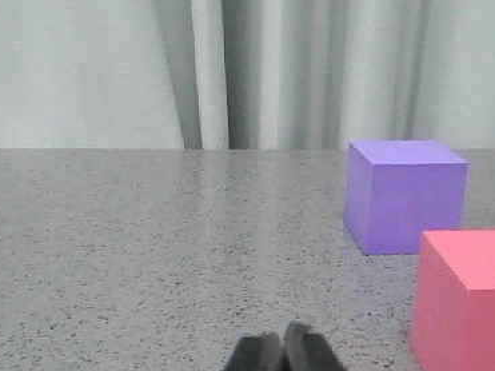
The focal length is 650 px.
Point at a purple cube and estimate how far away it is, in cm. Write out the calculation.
Pixel: (404, 194)
Edges: (346, 197), (463, 197)
Size in the image = 463 - 346 = 117 px
Physical size ≈ 7.9 cm
Distance = focal length · physical size / size in the image = 650 · 7.9 / 117 = 43.9 cm
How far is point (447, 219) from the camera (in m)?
0.41
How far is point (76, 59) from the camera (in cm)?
61.8
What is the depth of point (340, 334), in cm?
32.0
